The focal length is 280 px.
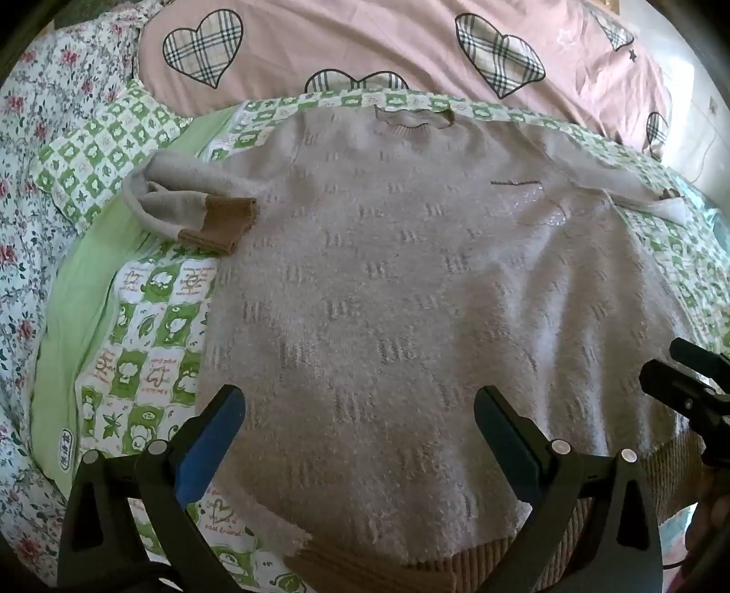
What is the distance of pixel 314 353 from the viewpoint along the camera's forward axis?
0.18 metres

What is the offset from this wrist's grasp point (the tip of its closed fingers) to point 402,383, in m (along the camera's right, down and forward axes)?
(0.027, 0.012, 0.035)

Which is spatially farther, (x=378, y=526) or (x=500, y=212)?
(x=500, y=212)

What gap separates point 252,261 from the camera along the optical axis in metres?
0.23

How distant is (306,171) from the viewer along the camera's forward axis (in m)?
0.30

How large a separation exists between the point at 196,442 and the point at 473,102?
0.62 metres

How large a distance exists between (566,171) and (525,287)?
26.2cm

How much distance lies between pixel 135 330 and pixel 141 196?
0.18 meters

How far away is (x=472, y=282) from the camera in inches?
8.24

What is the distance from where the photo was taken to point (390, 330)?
18.9 centimetres

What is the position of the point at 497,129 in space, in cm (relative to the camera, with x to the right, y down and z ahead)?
(22.5, -28.8, 35.1)

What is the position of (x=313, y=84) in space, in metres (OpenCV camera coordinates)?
(-0.089, -0.437, 0.422)

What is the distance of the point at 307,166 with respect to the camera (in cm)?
30.3

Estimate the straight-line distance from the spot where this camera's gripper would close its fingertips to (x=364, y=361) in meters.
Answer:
0.05

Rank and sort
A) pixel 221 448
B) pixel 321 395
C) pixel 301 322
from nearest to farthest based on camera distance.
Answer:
pixel 221 448 → pixel 321 395 → pixel 301 322

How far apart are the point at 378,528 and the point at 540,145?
0.50 metres

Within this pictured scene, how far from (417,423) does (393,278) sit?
4.33 inches

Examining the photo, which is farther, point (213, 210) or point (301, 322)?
point (213, 210)

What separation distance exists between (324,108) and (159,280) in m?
0.32

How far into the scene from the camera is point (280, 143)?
322 mm

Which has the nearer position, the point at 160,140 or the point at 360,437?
the point at 360,437

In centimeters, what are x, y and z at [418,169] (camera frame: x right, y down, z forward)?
(7.0, -16.0, 29.7)

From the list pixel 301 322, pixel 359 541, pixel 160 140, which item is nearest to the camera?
pixel 359 541

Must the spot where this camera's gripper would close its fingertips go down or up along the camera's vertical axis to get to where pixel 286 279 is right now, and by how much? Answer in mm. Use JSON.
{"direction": "up", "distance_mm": 57}

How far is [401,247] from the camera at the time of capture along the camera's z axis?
0.771ft

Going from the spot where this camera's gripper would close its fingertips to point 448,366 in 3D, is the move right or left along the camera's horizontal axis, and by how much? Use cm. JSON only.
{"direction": "right", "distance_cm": 5.7}

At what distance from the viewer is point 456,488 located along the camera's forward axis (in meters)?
0.13
